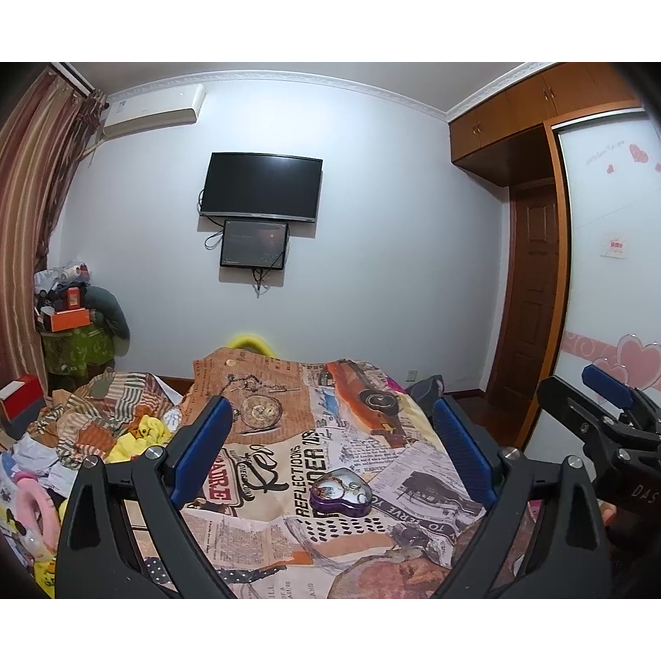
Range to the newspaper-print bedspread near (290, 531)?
0.28 m
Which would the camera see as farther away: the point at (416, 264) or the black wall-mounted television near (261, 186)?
the point at (416, 264)
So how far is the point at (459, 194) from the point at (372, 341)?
1.41 m
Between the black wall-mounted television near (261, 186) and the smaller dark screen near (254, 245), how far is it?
0.37 m
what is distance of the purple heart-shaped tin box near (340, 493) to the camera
0.37 m
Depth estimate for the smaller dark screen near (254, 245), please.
1.43 m
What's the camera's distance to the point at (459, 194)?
1.72 m
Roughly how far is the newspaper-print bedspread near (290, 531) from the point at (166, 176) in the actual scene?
1.93 m
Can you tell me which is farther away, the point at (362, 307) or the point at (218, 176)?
the point at (362, 307)
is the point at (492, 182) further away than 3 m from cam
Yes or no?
no
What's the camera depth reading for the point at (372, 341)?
1.82 m
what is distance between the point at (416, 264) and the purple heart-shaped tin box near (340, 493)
1.69 m
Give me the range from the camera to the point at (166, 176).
1.24 m
